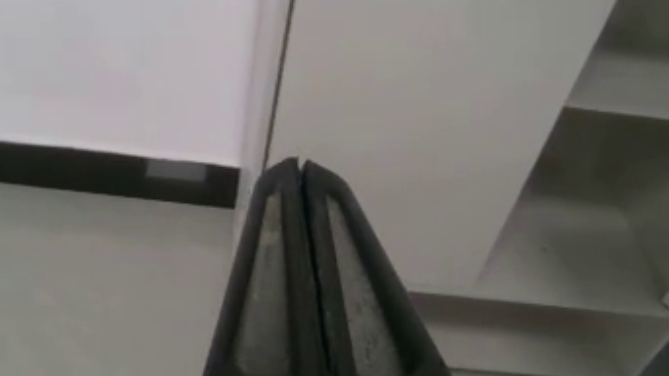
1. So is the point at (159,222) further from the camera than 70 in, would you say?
Nope.
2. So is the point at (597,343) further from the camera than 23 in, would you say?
Yep.
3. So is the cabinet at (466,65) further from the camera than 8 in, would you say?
Yep.
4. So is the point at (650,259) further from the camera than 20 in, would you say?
Yep.
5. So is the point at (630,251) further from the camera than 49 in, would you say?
Nope.
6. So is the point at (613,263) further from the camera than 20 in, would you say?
Yep.
